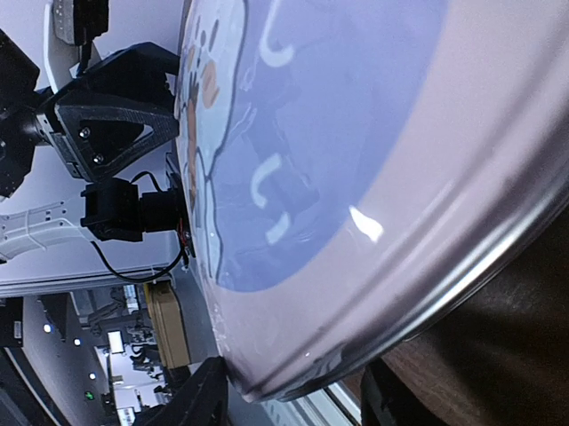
With the spot at pixel (211, 16) set to zero depth, the spot at pixel (132, 398) sits at 249 cm.
Judging by eye, the spot at pixel (205, 242) is 8 cm from the camera.
Looking at the spot at pixel (70, 195) and the spot at pixel (42, 92), the camera sits closer to the spot at pixel (42, 92).
distance from the spot at pixel (42, 92) to the spot at pixel (70, 195) is roughly 43 cm
The actual distance between the spot at pixel (211, 16) and the spot at pixel (132, 244) is close to 68 cm.
From where the picture was taken, the spot at pixel (157, 168) is about 62 cm away.
